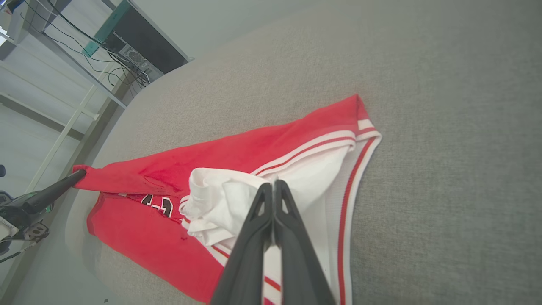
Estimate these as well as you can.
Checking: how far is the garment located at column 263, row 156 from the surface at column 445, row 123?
About 13 centimetres

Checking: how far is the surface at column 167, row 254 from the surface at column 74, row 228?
About 38 centimetres

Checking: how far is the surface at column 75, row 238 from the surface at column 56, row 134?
About 143 centimetres

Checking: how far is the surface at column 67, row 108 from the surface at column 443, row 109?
About 194 centimetres

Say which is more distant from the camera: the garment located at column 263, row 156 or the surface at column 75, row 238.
The surface at column 75, row 238

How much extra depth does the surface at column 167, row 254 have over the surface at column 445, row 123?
About 6 centimetres

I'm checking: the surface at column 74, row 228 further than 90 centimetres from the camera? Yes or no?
No

